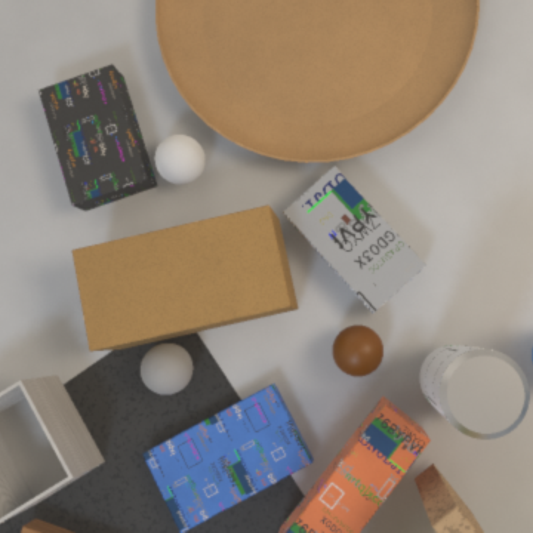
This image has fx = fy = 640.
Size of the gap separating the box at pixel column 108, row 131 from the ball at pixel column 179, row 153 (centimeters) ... 0.9
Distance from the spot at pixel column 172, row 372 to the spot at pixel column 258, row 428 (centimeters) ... 7.9
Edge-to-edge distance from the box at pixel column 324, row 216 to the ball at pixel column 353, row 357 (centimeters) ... 1.1
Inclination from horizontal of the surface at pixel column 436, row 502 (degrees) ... 90
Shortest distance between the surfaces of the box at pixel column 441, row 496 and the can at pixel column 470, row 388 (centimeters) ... 4.1
